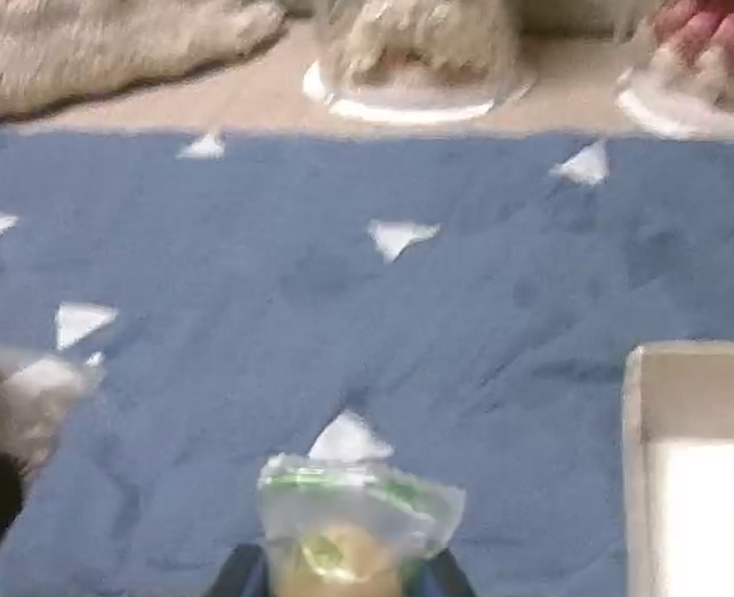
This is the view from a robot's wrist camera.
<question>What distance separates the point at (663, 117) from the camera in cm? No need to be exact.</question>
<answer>63 centimeters</answer>
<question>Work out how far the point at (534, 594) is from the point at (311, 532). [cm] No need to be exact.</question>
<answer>20 centimeters</answer>
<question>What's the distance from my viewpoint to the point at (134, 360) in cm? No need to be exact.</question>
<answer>41 centimeters</answer>
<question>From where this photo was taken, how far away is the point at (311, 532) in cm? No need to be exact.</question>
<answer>13 centimeters</answer>
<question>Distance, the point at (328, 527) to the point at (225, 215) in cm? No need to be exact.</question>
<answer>41 centimeters</answer>
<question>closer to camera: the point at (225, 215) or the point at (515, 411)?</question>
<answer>The point at (515, 411)</answer>
